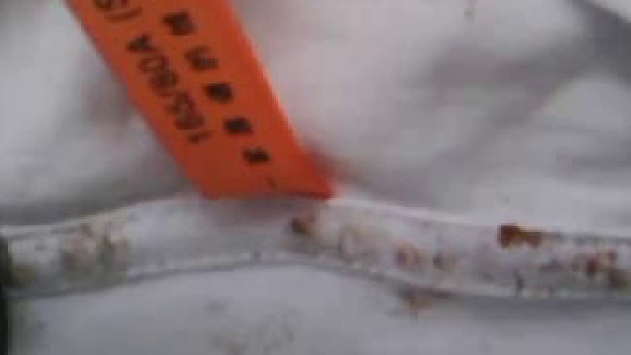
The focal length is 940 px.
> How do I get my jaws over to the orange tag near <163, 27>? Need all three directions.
2.3 cm left, 3.8 cm up, 0.8 cm back
